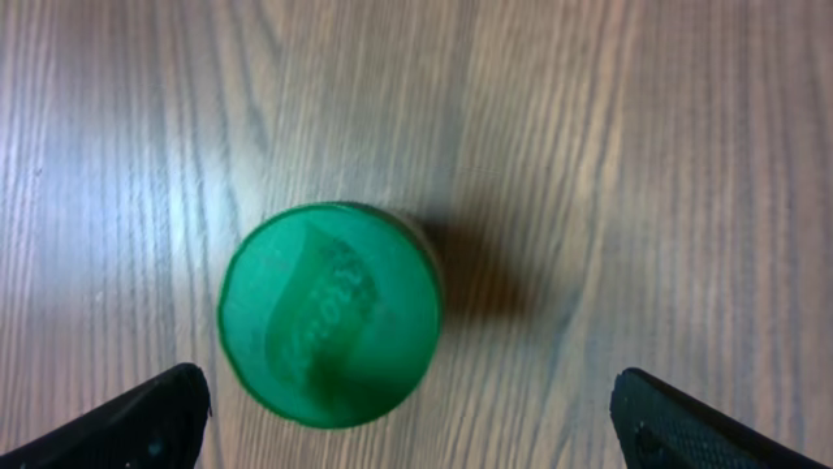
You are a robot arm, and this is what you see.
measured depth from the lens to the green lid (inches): 4
